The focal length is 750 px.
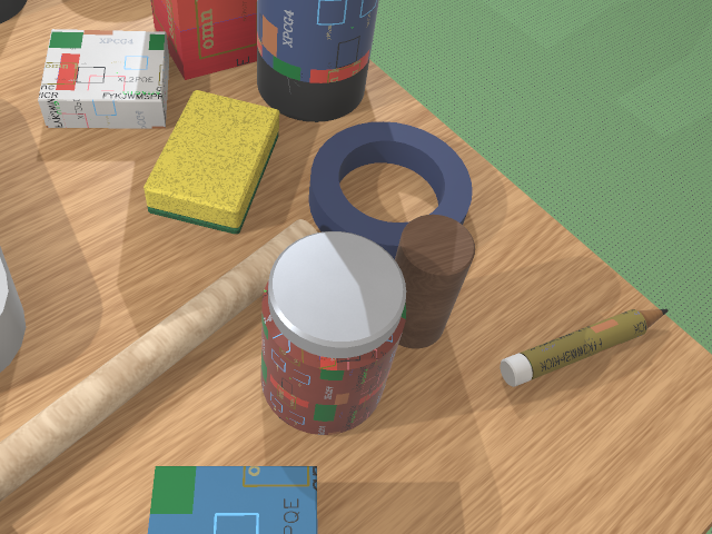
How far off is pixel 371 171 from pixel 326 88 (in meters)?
0.07

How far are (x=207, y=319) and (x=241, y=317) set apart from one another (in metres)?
0.03

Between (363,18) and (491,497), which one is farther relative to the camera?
(363,18)

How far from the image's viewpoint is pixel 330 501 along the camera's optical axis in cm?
42.3

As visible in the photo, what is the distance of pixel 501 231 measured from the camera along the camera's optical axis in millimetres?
547

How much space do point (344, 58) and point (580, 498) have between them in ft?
1.10

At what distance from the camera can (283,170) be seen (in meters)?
0.56

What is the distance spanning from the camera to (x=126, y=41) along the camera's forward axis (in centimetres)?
57.6

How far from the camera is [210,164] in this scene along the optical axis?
1.697 feet

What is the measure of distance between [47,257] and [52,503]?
0.538 ft

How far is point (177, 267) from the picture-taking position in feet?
1.64

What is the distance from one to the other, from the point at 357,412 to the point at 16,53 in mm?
406

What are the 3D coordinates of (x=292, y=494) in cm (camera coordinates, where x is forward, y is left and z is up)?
(35.7, 3.0, -10.8)

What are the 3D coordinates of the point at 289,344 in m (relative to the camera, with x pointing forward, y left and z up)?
(0.372, 0.033, -0.038)

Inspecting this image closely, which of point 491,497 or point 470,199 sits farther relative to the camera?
point 470,199

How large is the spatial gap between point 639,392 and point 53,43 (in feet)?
1.59

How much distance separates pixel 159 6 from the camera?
589mm

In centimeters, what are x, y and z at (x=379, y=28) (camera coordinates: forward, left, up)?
(175.0, -5.6, 55.4)

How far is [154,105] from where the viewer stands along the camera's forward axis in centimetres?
54.7

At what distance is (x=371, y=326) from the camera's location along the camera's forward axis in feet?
1.19

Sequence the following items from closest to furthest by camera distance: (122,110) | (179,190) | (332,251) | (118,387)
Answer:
(332,251) → (118,387) → (179,190) → (122,110)

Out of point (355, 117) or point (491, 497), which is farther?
point (355, 117)

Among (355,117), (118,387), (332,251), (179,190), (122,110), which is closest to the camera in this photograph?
(332,251)
